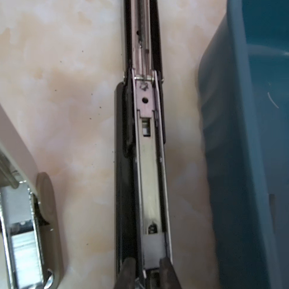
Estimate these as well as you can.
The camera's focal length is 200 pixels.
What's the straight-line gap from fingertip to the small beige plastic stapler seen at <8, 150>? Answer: 76 millimetres.
